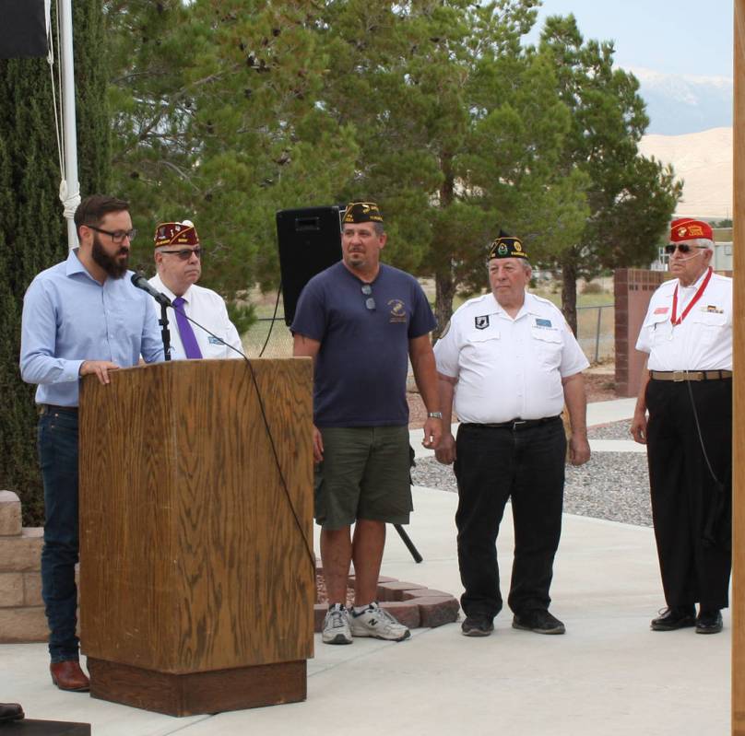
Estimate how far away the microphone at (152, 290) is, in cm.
820.9
